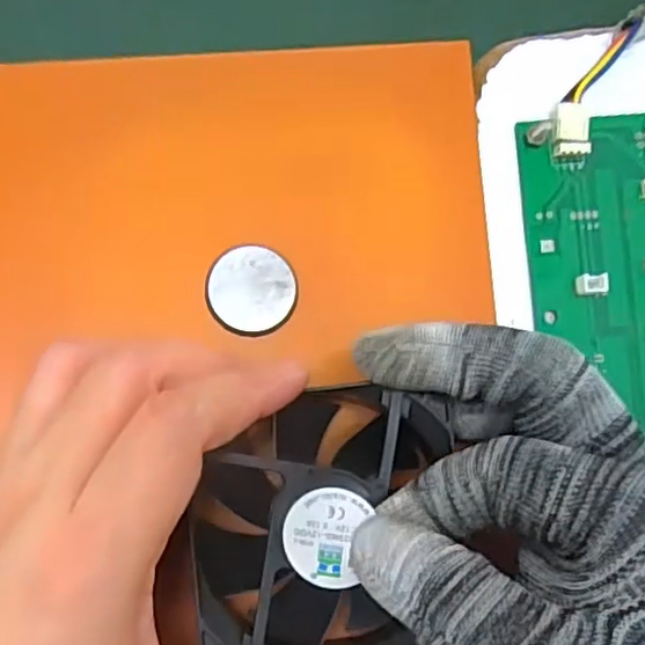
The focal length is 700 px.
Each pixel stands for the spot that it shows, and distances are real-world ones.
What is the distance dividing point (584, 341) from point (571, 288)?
0.018 m

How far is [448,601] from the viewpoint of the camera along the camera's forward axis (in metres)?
0.157

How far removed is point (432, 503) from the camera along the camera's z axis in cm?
18.0

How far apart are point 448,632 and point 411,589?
0.51 inches

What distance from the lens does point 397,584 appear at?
0.544 feet

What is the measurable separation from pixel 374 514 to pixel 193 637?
0.202 feet

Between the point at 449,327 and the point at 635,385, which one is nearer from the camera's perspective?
the point at 449,327

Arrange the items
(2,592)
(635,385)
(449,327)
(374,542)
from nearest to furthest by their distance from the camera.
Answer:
1. (2,592)
2. (374,542)
3. (449,327)
4. (635,385)

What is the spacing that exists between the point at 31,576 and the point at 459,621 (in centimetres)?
9.9

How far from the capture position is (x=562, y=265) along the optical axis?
25.0cm

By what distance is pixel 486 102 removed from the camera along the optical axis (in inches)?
10.19

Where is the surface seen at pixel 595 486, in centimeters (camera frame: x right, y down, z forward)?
(6.4, 4.0, 16.6)

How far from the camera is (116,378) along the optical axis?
0.176m

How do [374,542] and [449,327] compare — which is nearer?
[374,542]

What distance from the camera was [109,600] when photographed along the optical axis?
15.2 cm

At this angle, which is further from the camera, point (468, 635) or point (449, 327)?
point (449, 327)

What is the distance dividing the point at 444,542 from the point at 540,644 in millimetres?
31

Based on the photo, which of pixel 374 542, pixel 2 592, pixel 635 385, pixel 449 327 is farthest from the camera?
pixel 635 385

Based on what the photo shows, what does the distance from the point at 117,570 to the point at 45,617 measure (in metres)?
0.020

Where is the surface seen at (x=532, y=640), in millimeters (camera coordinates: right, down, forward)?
(46, 71, 150)

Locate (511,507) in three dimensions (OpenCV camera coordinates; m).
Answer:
(0.046, 0.047, 0.172)

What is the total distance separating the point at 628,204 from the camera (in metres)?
0.256

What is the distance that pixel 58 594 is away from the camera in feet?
0.489
